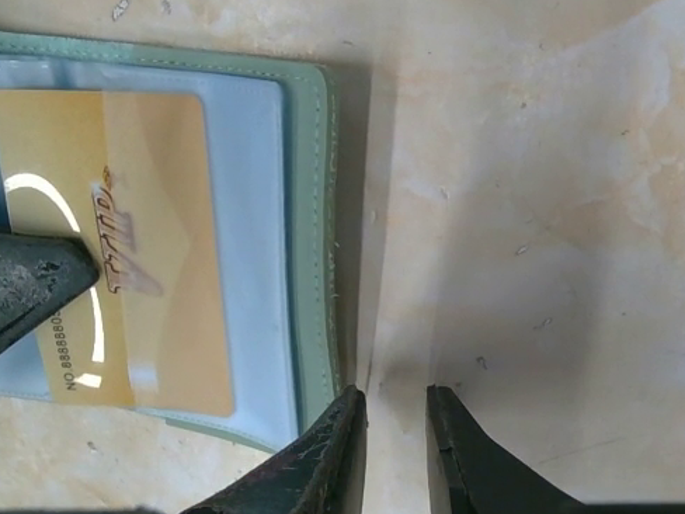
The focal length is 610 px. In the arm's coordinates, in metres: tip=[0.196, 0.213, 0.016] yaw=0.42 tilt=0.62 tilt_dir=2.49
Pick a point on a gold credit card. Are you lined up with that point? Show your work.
Gold credit card: at (101, 152)
Spot straight below the gripper: (405, 385)
Offset right in the picture ≈ -0.073 m
Offset up in the picture ≈ 0.057 m
Picture right, in the arm's axes = (cos(yaw), sin(yaw)) = (cos(0.42), sin(0.42)) = (0.913, 0.408)
Picture up, in the arm's axes = (-sin(yaw), cos(yaw)) = (-0.408, 0.913)
Move = offset right × picture right + offset up × picture up = -0.073 × (0.913, 0.408) + 0.057 × (-0.408, 0.913) = (-0.090, 0.022) m
Target = tip + move = (0.196, 0.213) + (-0.090, 0.022) = (0.106, 0.235) m
Length of the move = √((-0.090)² + 0.022²) = 0.093 m
Lined up (within 0.02 m)? 0.093 ≥ 0.02, so no
